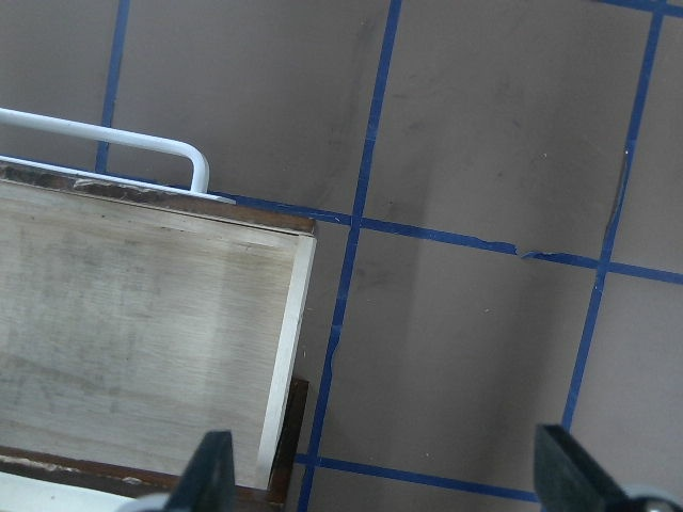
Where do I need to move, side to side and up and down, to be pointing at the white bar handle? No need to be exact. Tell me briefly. Roughly 190 mm to the left and 126 mm up.
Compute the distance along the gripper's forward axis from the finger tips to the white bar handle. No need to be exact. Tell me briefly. 157 mm forward.
